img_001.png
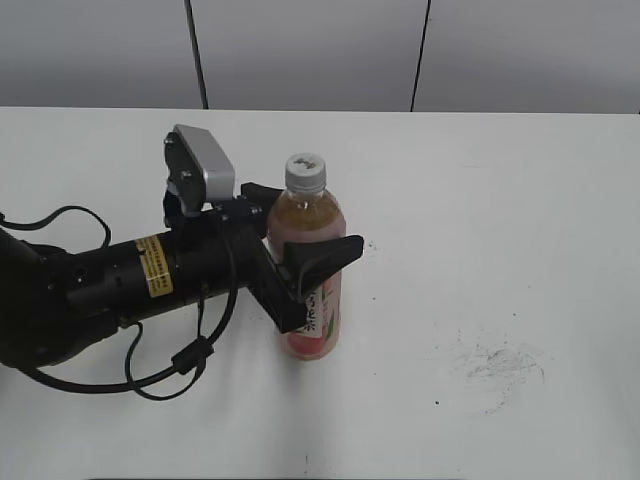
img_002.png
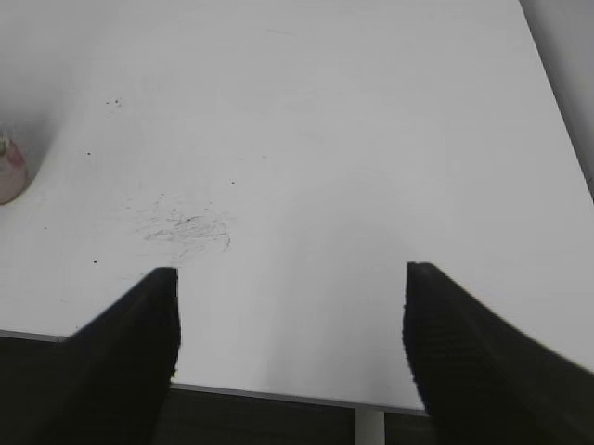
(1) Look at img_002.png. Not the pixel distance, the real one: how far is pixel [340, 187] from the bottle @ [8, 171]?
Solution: Approximately 11.6 inches.
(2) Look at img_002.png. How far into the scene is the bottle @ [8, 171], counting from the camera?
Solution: Approximately 15.8 inches.
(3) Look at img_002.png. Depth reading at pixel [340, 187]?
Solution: Approximately 17.3 inches.
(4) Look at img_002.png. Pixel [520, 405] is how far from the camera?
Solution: Approximately 2.6 inches.
